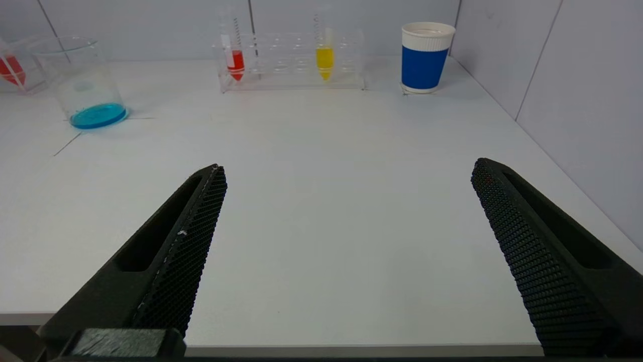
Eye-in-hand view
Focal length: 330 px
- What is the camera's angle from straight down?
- About 52°
